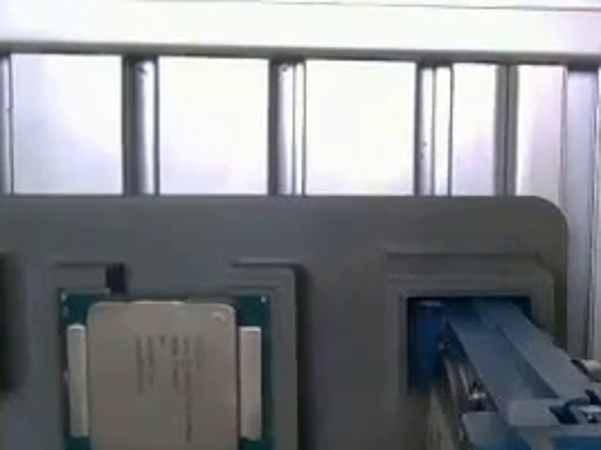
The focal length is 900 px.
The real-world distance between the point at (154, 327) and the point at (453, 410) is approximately 8.5 cm.
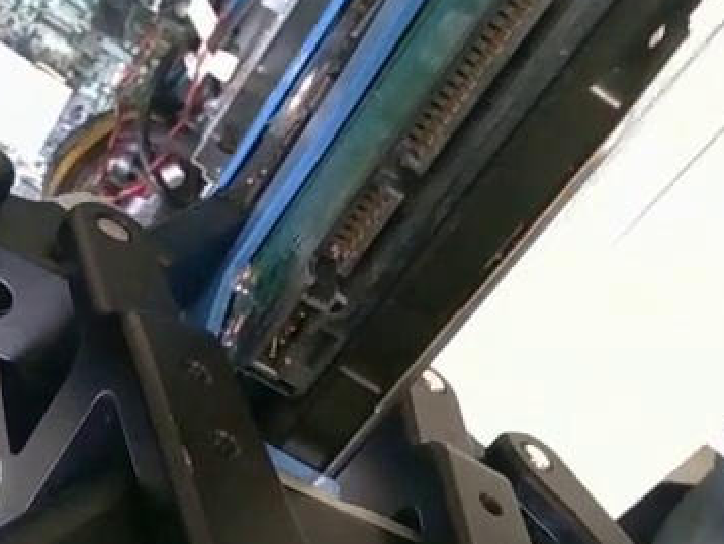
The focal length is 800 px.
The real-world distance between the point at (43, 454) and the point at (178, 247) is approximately 4.4 cm.
